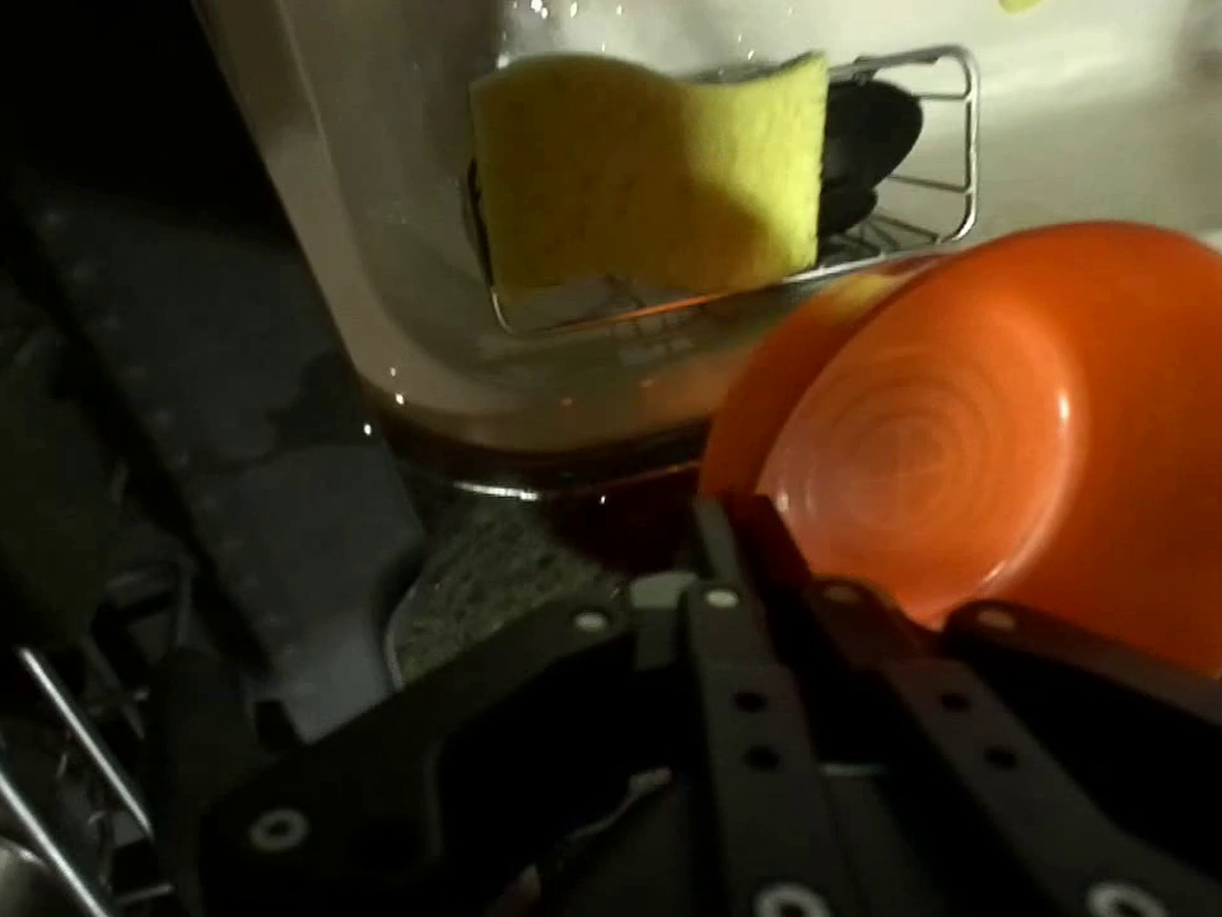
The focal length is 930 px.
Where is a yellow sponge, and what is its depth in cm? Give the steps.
Pixel: (646, 167)
Edges: (477, 174), (819, 174)
Apparent size = 819 - 477 = 342 px
Physical size ≈ 11.5 cm
Depth = focal length * physical size / apparent size = 930 * 11.5 / 342 = 31.3 cm
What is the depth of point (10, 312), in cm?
21.3
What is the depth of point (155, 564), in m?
0.245
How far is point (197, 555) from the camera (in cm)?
24.6
